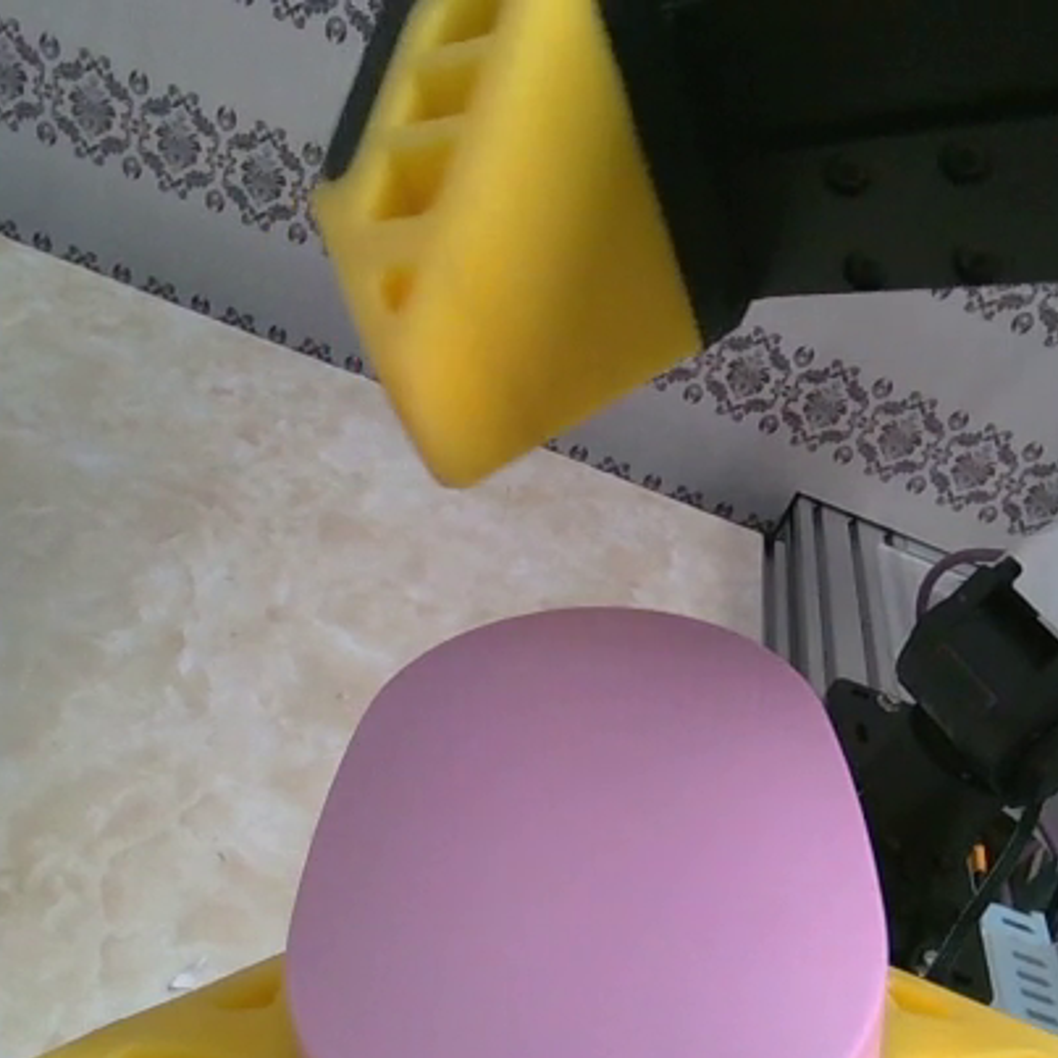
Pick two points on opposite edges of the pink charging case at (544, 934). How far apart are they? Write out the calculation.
True size ≈ 3.9 cm
Endpoints: (290, 934), (883, 934)
Size in pixels = 883 - 290 = 593 px
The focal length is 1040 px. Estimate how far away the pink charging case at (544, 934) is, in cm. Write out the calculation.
Distance from the camera = focal length × true size / size in pixels = 1040 × 3.9 / 593 = 6.8 cm
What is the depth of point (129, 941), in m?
0.354
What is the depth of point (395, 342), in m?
0.102
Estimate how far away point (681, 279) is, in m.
0.145
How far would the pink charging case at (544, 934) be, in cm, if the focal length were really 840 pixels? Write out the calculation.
Distance from the camera = focal length × true size / size in pixels = 840 × 3.9 / 593 = 5.5 cm
